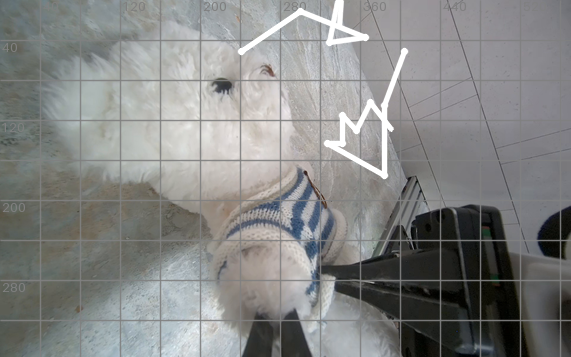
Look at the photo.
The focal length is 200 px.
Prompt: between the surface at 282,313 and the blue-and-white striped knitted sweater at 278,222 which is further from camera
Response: The blue-and-white striped knitted sweater at 278,222

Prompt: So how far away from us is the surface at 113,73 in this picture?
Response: 0.096 m

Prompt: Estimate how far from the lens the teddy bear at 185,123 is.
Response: 0.106 m

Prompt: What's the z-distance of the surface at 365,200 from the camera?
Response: 0.387 m

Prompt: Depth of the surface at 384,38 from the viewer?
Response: 0.494 m

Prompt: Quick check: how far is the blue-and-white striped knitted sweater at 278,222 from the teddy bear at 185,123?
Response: 0.069 m

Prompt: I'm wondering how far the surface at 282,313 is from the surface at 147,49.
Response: 0.135 m

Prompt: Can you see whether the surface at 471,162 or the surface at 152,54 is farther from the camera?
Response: The surface at 471,162

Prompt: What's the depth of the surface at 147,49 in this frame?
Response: 0.104 m

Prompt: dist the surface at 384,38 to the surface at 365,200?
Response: 0.397 m

